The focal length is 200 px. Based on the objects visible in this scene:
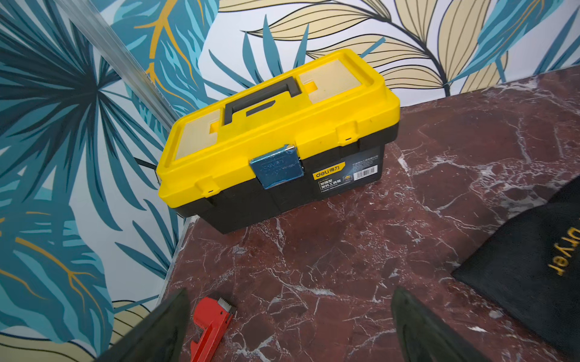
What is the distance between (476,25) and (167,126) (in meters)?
0.698

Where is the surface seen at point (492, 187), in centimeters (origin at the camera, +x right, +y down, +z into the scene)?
(31.6, 1.0, 31.6)

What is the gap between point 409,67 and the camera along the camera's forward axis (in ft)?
1.447

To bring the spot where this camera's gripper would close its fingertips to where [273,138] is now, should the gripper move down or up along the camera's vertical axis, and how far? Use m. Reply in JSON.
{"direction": "up", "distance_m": 0.101}

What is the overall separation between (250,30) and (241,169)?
28.6cm

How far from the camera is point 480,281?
22.9 cm

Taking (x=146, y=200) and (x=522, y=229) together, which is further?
(x=146, y=200)

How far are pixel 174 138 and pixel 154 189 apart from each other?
7.73 inches

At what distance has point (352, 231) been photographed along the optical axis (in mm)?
340

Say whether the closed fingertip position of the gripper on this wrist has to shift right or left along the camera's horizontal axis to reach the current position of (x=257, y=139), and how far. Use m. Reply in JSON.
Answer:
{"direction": "left", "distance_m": 0.042}

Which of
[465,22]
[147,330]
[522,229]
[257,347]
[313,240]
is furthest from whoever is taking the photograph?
[465,22]

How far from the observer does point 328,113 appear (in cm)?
25.9

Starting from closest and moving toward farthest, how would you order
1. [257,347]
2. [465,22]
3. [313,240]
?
1. [257,347]
2. [313,240]
3. [465,22]

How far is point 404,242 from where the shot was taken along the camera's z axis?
307 mm

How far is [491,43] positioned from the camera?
408 millimetres

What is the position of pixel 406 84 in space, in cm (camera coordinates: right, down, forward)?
(26.8, -20.6, 46.6)

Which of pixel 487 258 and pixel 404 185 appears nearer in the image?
pixel 487 258

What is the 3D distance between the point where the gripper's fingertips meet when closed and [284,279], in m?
0.252

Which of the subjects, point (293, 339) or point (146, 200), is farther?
point (146, 200)

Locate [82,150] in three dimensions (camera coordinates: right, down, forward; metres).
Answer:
(-0.350, -0.048, 0.343)

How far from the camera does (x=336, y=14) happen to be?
378 mm

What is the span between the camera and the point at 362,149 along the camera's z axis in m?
0.295

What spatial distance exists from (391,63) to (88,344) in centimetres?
71.6

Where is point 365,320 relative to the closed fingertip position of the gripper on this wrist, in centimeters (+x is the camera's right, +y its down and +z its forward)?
(9.9, 12.1, 17.0)

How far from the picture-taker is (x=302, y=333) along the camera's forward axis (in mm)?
277

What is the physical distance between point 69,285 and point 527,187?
691 mm

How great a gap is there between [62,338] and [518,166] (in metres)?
0.720
